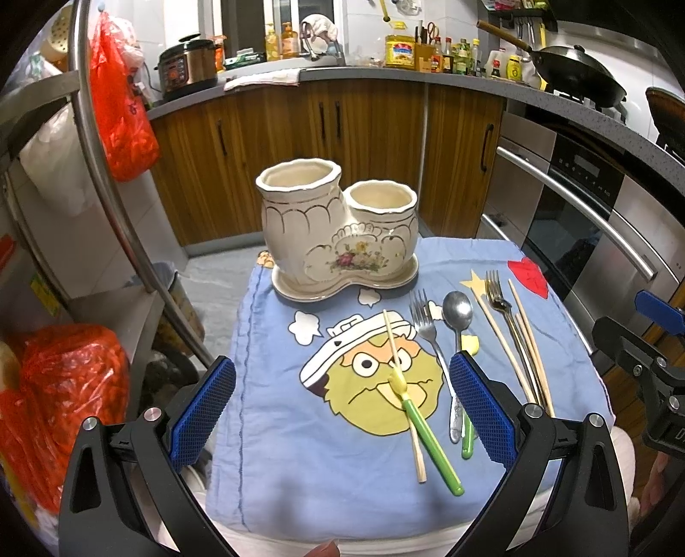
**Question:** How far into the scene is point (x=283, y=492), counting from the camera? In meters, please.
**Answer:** I'd estimate 0.167 m.

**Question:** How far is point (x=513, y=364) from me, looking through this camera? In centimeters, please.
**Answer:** Depth: 24.2 cm.

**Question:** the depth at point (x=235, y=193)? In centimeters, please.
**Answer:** Close to 104.3 cm.

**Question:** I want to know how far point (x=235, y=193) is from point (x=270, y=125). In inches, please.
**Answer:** 13.3 in or so.

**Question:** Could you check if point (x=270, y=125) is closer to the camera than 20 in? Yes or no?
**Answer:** no

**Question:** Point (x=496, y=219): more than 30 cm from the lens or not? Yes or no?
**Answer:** yes

